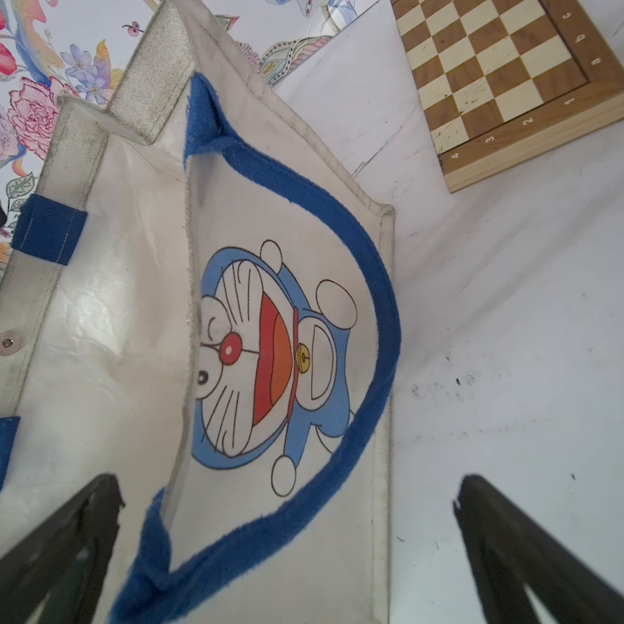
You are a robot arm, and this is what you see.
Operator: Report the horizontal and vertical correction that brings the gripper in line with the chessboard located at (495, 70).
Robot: Slide 0.170 m to the right and 0.117 m up.
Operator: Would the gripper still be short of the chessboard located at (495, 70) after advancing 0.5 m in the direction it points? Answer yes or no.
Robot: No
